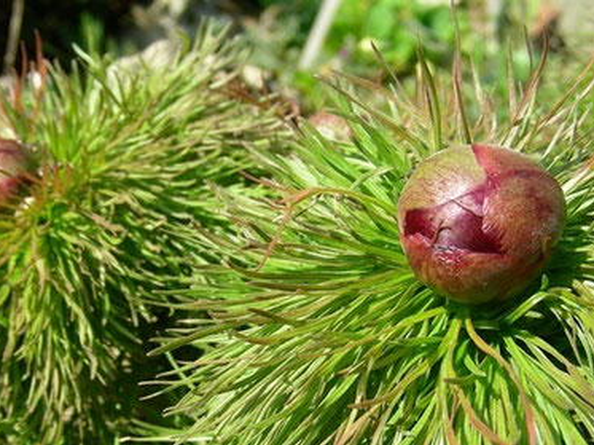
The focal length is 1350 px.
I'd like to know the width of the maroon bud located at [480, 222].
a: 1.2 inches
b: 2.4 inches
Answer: a
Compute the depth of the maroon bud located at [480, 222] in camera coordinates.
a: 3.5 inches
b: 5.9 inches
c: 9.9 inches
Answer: c
